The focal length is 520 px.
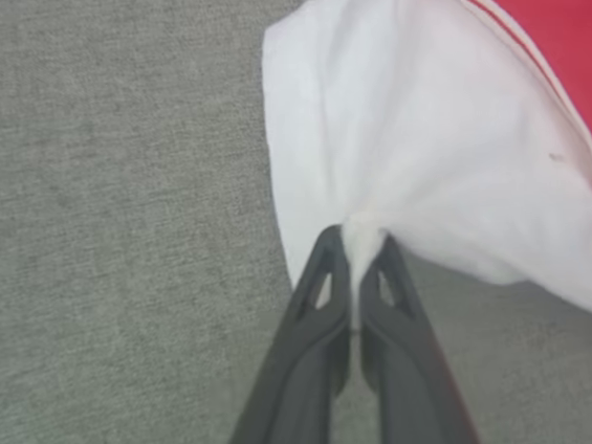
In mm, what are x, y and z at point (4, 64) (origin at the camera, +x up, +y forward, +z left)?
(51, 174, 92)

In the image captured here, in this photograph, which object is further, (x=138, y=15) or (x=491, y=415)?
(x=138, y=15)

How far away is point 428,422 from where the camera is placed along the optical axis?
0.06 m

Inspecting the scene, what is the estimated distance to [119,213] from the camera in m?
0.16

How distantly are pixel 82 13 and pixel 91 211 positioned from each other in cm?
7.2

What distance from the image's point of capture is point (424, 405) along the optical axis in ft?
0.21

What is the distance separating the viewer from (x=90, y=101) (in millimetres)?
170

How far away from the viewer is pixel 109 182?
16.2 cm

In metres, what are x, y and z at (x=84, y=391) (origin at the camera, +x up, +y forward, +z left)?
(-0.045, 0.147, 0.056)

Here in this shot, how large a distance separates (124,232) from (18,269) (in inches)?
1.15

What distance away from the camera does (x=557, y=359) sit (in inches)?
6.02

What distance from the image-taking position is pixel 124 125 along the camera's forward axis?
16.8 centimetres

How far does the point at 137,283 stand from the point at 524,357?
11.8cm

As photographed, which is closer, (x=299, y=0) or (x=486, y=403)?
(x=486, y=403)

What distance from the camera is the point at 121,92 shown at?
17.1cm

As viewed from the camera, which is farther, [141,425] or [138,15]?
[138,15]

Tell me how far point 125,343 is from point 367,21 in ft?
0.39
